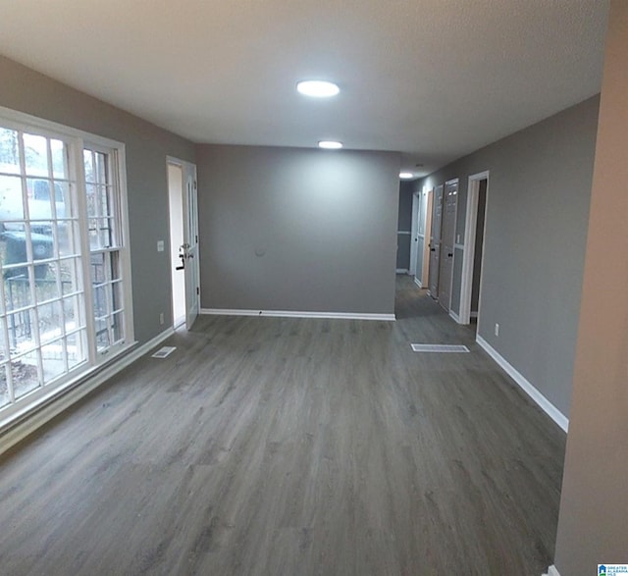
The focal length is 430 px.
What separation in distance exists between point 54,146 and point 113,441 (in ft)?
6.96

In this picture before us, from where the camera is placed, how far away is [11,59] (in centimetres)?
254

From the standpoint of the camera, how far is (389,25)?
188 centimetres

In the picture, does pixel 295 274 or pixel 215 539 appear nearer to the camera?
pixel 215 539

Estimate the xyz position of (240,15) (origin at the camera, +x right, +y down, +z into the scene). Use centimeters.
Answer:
(-31, -117, 183)

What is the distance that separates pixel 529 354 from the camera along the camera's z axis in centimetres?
373

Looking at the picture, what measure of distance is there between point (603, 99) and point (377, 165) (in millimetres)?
4548

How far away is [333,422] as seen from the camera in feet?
10.2

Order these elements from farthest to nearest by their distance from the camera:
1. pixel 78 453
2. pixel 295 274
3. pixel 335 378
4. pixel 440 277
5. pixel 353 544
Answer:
1. pixel 440 277
2. pixel 295 274
3. pixel 335 378
4. pixel 78 453
5. pixel 353 544

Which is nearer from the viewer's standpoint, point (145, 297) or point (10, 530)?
point (10, 530)

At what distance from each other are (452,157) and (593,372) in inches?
208

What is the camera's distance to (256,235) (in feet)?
20.1

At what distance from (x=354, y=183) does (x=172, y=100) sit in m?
3.08

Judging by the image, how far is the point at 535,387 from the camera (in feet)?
11.8

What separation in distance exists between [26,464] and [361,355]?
3077mm

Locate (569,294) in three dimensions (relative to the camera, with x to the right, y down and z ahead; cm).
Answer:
(184, 5, 308)

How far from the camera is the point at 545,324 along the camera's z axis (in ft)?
11.3

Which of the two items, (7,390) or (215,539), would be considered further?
(7,390)

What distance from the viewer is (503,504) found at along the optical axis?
87.8 inches

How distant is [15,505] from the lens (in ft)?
7.06

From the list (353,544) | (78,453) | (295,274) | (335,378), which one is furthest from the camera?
(295,274)

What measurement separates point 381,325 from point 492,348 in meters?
1.59

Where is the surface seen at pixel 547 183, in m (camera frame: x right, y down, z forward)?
(1.91, -0.85, 3.49)
